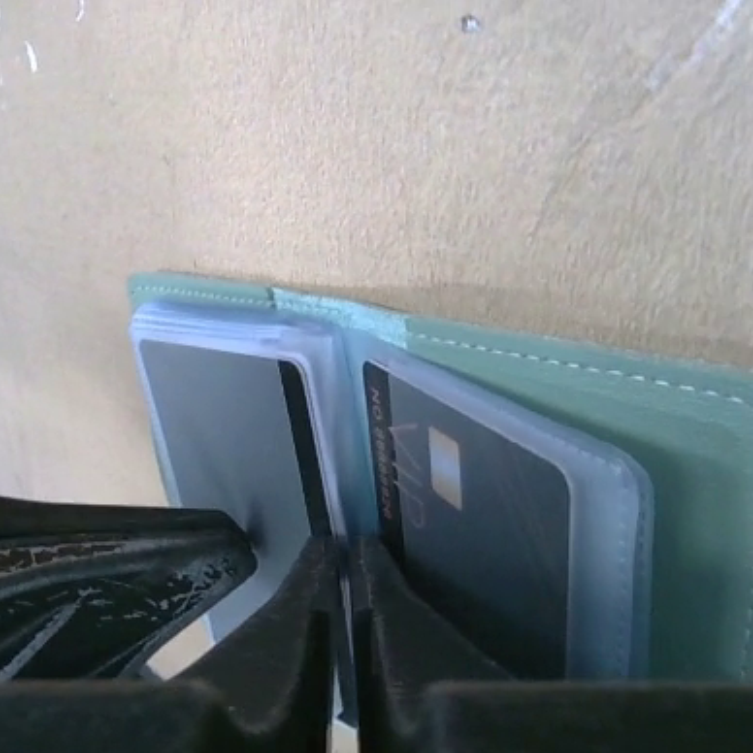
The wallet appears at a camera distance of 8.4 cm.
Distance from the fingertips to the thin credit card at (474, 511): 4.4 cm.
